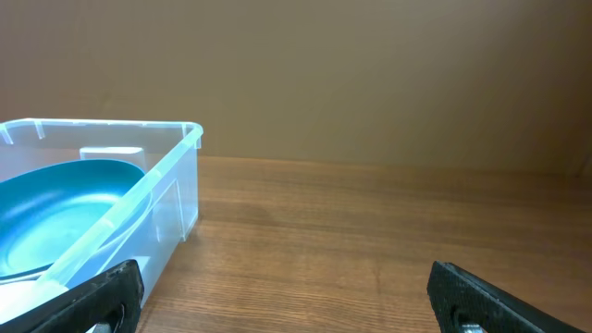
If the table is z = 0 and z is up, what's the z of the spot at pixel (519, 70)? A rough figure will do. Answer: 196 mm
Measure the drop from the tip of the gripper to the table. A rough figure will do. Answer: 190 mm
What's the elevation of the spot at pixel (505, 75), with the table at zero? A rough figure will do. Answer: 187 mm
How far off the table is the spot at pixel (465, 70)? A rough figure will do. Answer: 193 mm
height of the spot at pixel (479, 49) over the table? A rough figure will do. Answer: 229 mm
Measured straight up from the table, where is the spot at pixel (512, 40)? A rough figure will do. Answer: 245 mm
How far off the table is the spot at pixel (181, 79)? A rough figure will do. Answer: 160 mm
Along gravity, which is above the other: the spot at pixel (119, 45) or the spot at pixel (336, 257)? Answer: The spot at pixel (119, 45)
